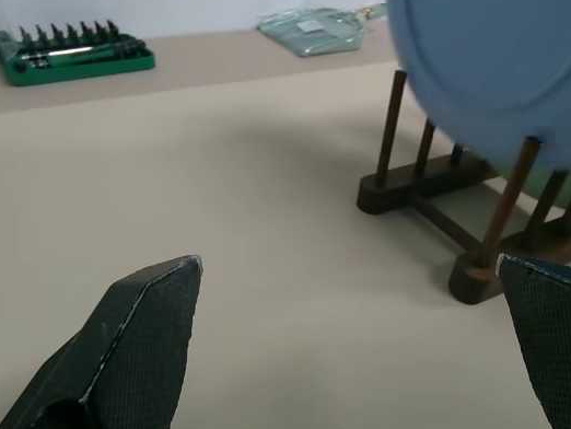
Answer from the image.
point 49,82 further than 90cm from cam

no

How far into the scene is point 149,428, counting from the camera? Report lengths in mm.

Estimated at 71mm.

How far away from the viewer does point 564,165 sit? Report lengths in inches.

Roughly 7.7in.

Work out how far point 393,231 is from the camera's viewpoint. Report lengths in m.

I'd estimate 0.286m.

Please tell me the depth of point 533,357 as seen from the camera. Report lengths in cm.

I'd say 8.4cm.

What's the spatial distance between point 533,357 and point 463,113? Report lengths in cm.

Around 17.4cm, point to point.

